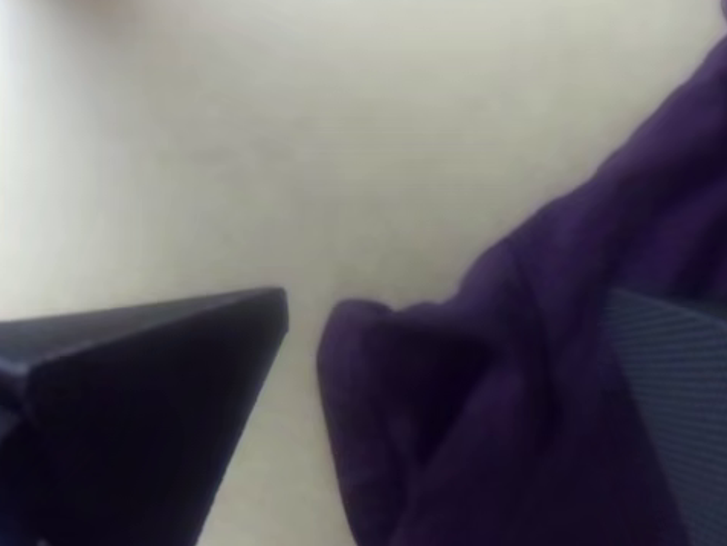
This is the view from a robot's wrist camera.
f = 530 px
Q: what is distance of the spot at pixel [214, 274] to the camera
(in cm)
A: The scene depth at the spot at pixel [214, 274] is 17.2 centimeters.
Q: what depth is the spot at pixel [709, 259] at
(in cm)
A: The range from the camera to the spot at pixel [709, 259] is 11.3 centimeters.
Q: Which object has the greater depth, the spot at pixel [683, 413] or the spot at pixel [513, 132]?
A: Comparing how far the spot at pixel [683, 413] and the spot at pixel [513, 132] are from the camera, the farther is the spot at pixel [513, 132].
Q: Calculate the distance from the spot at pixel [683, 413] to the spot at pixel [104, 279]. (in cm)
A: Straight-line distance, the spot at pixel [683, 413] to the spot at pixel [104, 279]: 18.4 centimeters.
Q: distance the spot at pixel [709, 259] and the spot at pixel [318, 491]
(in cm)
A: The vector from the spot at pixel [709, 259] to the spot at pixel [318, 491] has a length of 14.3 centimeters.
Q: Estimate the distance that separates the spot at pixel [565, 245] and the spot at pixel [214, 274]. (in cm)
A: The direct distance between the spot at pixel [565, 245] and the spot at pixel [214, 274] works out to 11.2 centimeters.
